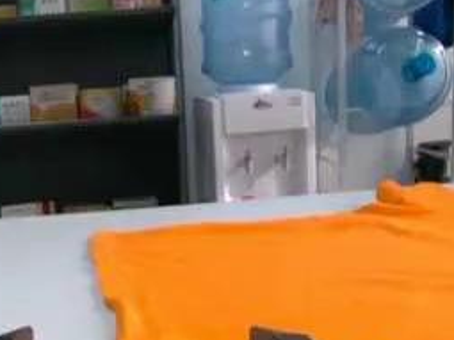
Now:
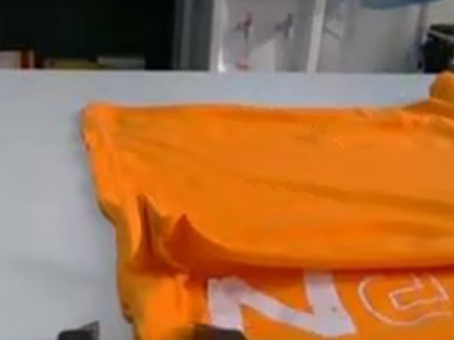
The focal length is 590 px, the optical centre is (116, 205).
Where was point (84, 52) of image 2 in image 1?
[101, 198]
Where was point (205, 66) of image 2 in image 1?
[212, 199]
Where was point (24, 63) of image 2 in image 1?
[45, 210]
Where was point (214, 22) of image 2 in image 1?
[216, 160]
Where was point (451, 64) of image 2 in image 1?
[443, 177]
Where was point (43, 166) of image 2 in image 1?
[75, 290]
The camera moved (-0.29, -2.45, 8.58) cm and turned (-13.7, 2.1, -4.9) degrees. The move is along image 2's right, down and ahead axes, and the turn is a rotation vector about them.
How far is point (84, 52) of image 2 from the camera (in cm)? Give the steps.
Match in image 1: (101, 198)
Lens distortion: small
Corrected for the turn = (101, 198) rotated by (13.7, -2.1, 4.9) degrees = (85, 51)
Parallax in x = 85 - 84 = 1 px, too small to triangulate
Estimated depth ~ 185.3 cm
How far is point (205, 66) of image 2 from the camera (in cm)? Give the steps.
Match in image 1: (212, 199)
Lens distortion: small
Corrected for the turn = (212, 199) rotated by (13.7, -2.1, 4.9) degrees = (199, 63)
Parallax in x = 199 - 205 = -6 px, too small to triangulate
Estimated depth ~ 156.7 cm
